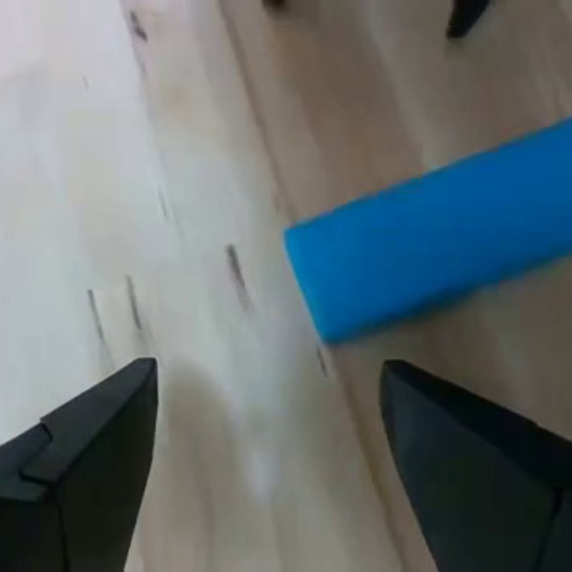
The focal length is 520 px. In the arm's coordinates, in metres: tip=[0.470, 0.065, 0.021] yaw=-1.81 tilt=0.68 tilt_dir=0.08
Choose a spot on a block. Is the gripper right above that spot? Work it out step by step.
Block: at (490, 215)
Spot straight below the gripper: (277, 385)
Gap right in the image: about 0.047 m
Gap up in the image: about 0.033 m
Image right, in the arm's axes = (cos(yaw), sin(yaw)) = (cos(-1.81), sin(-1.81)) = (-0.237, -0.972)
Image up, in the arm's axes = (-sin(yaw), cos(yaw)) = (0.972, -0.237)
Move = gap right * image right + gap up * image up = 0.047 * (-0.237, -0.972) + 0.033 * (0.972, -0.237) = (0.021, -0.054) m
Goal = tip + move = (0.470, 0.065) + (0.021, -0.054) = (0.491, 0.011) m
Distance to move = sqrt(0.021^2 + (-0.054)^2) = 0.058 m
Lined up (within 0.02 m)? 0.058 >= 0.02, so no
